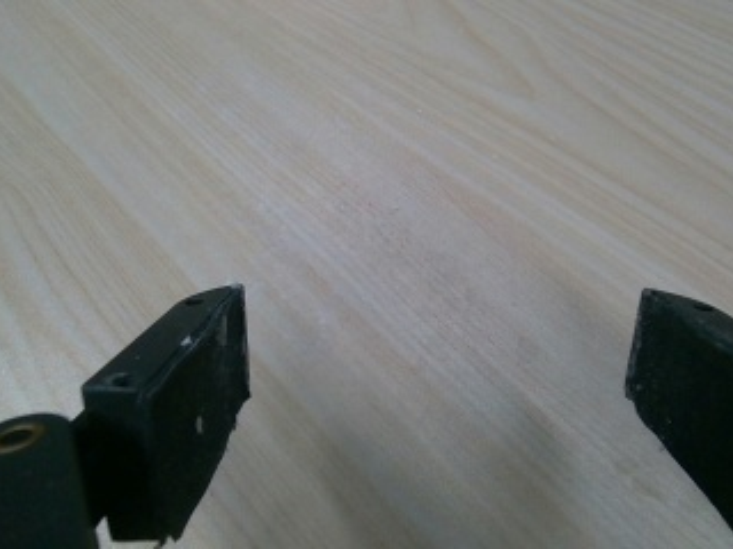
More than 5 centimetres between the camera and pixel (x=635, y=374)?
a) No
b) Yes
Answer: b)
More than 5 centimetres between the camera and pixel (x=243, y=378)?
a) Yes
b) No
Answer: a)
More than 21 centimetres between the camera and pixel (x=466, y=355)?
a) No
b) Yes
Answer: a)
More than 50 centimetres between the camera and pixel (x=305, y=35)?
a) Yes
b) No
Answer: b)
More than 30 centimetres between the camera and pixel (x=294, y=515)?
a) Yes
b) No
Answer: b)
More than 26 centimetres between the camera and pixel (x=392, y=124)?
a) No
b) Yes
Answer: a)
